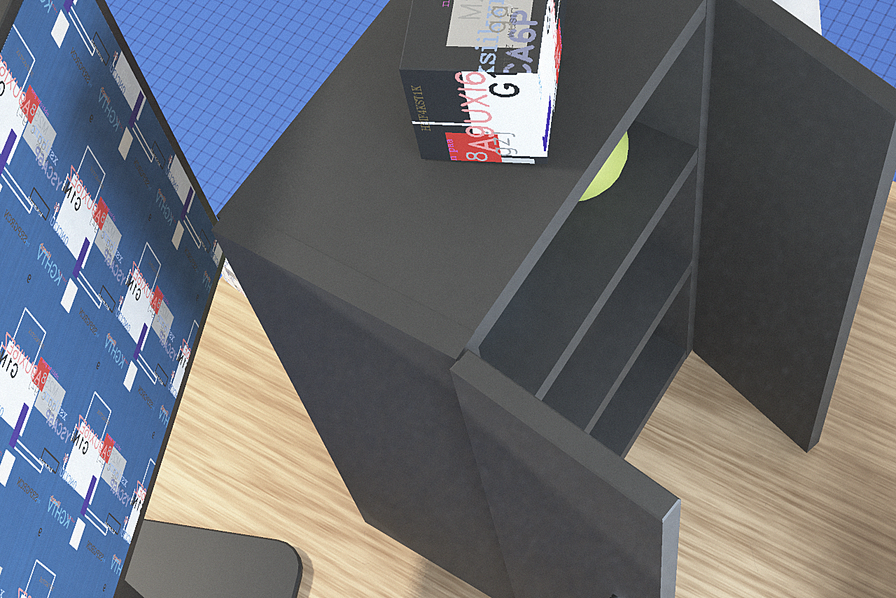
Question: What is the distance between the camera and the spot at (12, 18)? A rough figure will do.
Answer: 0.73 m

Question: What is the distance between the camera and the spot at (145, 519)? A rough figure will do.
Answer: 1.13 m

Question: What is the distance between the camera and the spot at (709, 422)? A rough figure will do.
Answer: 1.12 m

Question: What is the distance between the camera and the spot at (813, 366)? A rough figure will do.
Answer: 0.98 m

Question: What is the distance between the camera and the spot at (262, 581)? A rough figure will do.
Answer: 1.09 m

Question: What is the distance between the camera and the spot at (809, 307)? A rough figure will do.
Answer: 0.92 m

Question: What distance is the spot at (93, 269) from the camera at? A rough figure will do.
Answer: 0.85 m

Question: Quick check: how far is the spot at (262, 581) from the spot at (709, 422)? A rough figure will do.
Answer: 0.39 m

